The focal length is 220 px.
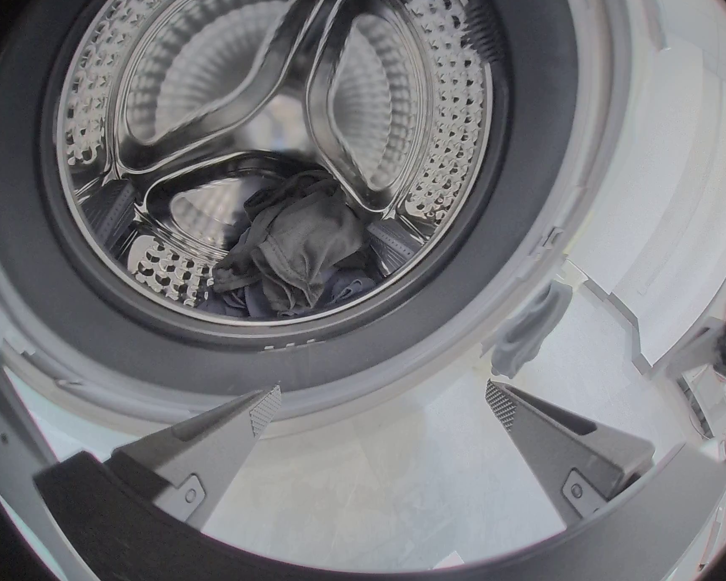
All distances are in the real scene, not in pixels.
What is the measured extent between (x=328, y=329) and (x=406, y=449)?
38.1 centimetres

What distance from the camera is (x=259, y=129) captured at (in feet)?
0.759

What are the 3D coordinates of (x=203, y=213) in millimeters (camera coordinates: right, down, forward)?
(-262, -121, 299)

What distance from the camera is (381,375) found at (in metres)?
0.183

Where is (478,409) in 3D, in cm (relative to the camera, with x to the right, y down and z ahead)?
(30.2, 32.4, 49.7)

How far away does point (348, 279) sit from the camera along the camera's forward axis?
0.236 metres

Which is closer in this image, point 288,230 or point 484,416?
point 288,230

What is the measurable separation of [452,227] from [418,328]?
9.9 cm

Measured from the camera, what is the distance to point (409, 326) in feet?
0.636

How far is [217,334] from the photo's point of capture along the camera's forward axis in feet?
0.536

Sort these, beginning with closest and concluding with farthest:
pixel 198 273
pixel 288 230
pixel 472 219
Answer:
pixel 472 219 → pixel 288 230 → pixel 198 273

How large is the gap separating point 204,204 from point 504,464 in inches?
32.46

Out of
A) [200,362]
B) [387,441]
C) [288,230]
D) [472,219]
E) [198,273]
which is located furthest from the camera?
[387,441]

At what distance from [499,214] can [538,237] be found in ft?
0.114

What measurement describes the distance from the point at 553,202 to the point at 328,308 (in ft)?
0.695

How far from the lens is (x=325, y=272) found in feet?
0.782

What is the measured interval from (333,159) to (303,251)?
188mm

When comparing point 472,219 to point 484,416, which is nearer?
point 472,219

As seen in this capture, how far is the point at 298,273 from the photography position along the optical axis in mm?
211

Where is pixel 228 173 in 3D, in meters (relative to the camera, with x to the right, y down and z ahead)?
(-0.200, -0.168, 0.267)

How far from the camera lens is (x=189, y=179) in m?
0.251

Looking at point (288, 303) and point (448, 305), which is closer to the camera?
point (448, 305)

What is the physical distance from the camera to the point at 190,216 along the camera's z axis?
0.954 ft
